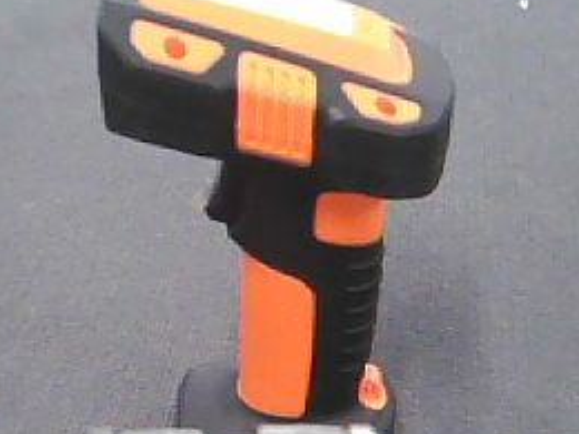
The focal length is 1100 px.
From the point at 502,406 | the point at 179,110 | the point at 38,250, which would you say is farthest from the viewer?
the point at 38,250

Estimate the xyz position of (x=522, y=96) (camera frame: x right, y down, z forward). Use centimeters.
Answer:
(12.4, -6.5, 60.3)

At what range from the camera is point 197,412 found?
0.381 meters

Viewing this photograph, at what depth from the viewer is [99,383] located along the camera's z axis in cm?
42.0

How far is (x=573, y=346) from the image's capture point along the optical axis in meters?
0.447

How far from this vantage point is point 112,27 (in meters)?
0.277

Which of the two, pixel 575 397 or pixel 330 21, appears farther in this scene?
pixel 575 397

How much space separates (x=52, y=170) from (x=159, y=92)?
10.66 inches

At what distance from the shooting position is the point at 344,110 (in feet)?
0.940

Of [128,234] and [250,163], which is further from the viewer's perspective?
[128,234]

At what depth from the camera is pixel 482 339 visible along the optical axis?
17.67 inches

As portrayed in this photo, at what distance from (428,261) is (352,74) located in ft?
0.686

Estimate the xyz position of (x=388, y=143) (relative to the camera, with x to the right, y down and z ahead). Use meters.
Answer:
(0.025, -0.019, 0.290)

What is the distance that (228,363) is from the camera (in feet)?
1.308

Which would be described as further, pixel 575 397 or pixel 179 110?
pixel 575 397

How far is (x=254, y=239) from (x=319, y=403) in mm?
73

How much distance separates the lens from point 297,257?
13.22 inches

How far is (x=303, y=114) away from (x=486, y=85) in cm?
34.6

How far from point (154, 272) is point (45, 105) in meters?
0.159

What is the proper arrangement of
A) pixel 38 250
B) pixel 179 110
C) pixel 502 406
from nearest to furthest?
pixel 179 110 → pixel 502 406 → pixel 38 250

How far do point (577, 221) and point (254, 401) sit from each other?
0.673 ft

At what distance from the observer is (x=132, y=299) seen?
1.513 ft

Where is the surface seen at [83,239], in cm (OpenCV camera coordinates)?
(-9.4, 1.0, 49.4)
